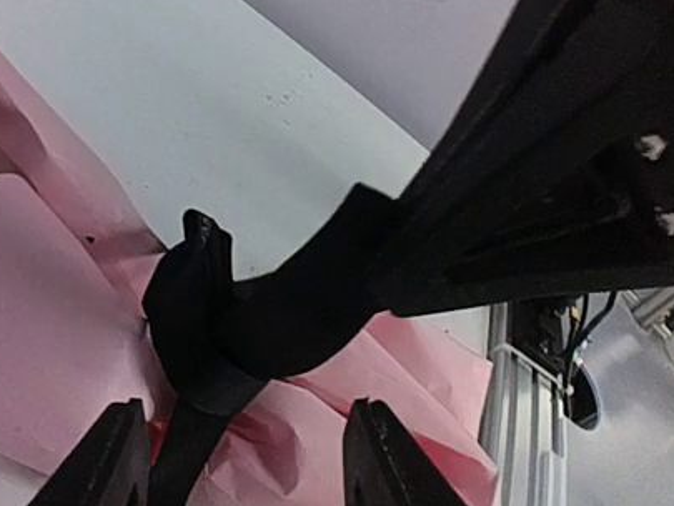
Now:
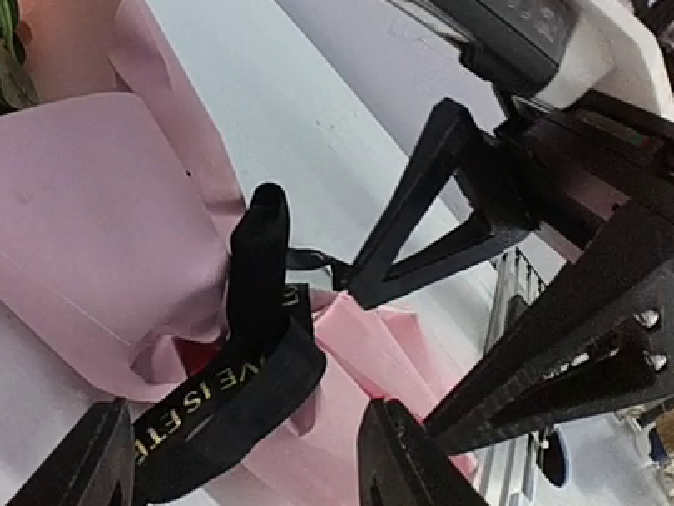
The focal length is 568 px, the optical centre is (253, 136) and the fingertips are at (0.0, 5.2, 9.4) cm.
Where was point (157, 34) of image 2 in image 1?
[16, 88]
